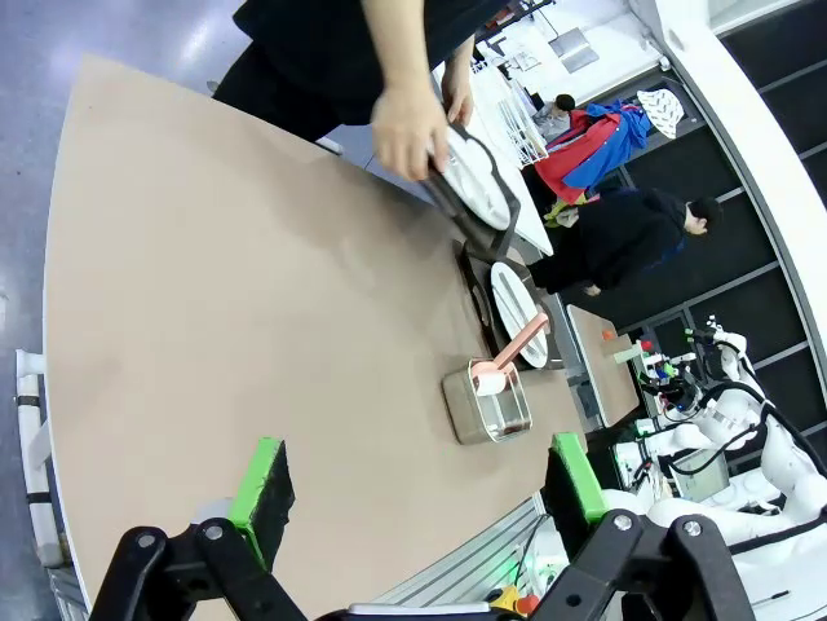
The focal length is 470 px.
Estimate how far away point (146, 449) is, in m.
0.305
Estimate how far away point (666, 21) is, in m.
3.666
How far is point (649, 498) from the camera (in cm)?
206.9
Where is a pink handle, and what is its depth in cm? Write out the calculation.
Location: (540, 320)
Edges: (496, 366), (545, 315)
Apparent span = sqrt((545 - 496)^2 + (366 - 315)^2) = 71 px
True span ≈ 10.8 cm
Distance from the camera = focal length * true span / apparent span = 470 * 10.8 / 71 = 71.5 cm
